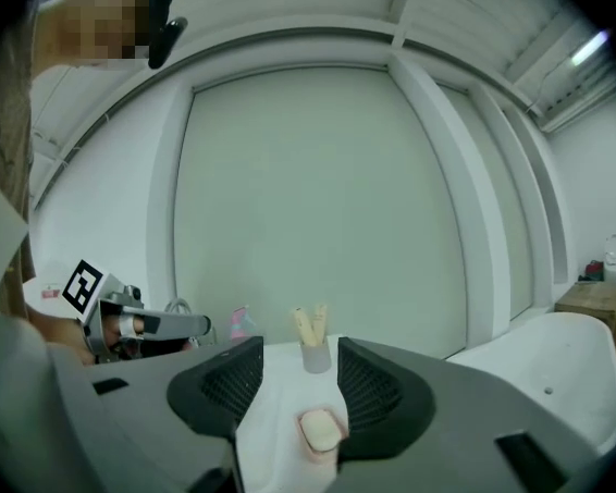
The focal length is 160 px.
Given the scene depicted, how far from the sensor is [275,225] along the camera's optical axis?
0.741 m

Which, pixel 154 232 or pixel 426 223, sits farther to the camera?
pixel 426 223

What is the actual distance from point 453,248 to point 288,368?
1000 millimetres

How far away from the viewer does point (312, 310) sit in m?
0.678

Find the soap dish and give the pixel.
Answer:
(305, 441)

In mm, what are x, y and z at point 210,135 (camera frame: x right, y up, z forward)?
(-601, 707, 837)

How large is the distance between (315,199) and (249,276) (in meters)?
0.467

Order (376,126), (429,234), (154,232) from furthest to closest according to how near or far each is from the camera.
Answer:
(376,126) > (429,234) > (154,232)

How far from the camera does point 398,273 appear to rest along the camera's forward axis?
2.354 feet

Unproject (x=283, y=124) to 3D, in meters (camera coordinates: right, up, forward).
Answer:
(-0.139, 0.723, 0.851)

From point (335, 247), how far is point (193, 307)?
2.430 feet

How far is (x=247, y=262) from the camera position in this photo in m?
0.707

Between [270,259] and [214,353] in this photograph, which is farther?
[270,259]

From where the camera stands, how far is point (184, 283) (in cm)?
68.1

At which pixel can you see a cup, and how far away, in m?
(316, 355), 0.442 m

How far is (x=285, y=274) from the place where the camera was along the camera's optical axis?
70.3cm

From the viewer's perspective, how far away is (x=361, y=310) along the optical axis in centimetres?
68.5

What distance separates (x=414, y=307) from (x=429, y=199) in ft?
1.930

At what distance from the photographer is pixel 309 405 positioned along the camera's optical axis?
312 millimetres
